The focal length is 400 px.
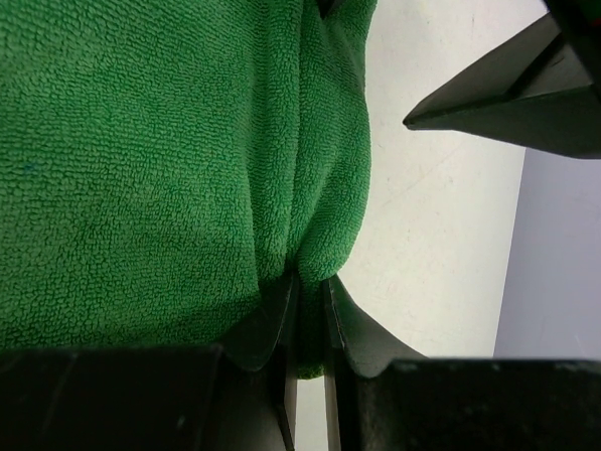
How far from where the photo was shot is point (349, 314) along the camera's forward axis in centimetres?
9.9

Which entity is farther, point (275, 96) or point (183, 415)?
point (275, 96)

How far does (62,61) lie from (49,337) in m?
0.065

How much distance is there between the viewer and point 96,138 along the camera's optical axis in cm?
9.9

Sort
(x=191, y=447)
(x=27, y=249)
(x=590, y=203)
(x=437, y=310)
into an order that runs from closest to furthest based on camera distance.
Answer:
(x=191, y=447) → (x=27, y=249) → (x=437, y=310) → (x=590, y=203)

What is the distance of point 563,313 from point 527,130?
499 millimetres

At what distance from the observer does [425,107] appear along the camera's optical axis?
13.9 centimetres

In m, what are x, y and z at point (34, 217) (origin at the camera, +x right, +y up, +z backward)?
(-0.060, 0.002, -0.091)

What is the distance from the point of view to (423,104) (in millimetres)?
145

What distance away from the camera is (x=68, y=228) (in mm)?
95

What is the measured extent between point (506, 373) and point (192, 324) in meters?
0.100

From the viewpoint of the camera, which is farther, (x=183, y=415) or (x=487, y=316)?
(x=487, y=316)

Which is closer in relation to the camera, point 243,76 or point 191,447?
point 191,447

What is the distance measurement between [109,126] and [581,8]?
4.15 inches

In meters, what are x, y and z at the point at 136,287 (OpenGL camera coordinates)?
(-0.044, -0.017, -0.107)

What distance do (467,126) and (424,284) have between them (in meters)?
0.183

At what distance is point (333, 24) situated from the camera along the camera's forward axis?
147 millimetres

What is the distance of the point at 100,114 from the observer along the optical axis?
0.329 ft

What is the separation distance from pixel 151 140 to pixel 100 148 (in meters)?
0.014

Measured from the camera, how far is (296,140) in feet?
0.452

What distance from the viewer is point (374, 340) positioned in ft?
0.268

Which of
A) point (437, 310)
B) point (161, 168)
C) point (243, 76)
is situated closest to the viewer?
point (161, 168)

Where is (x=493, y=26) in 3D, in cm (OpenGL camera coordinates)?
(18.2, 18.7, -36.7)
